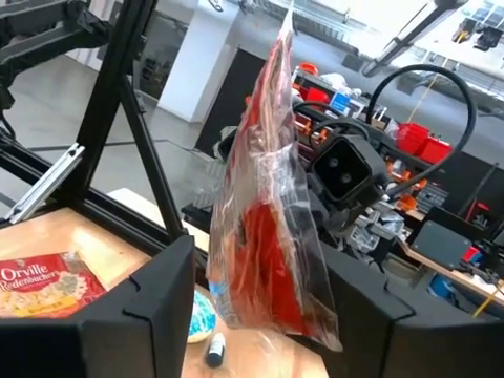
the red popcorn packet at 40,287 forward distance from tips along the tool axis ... 20.6 cm
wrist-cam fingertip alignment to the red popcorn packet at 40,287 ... left: 19.5 cm and down: 16.8 cm
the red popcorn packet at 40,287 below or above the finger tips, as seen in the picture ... below
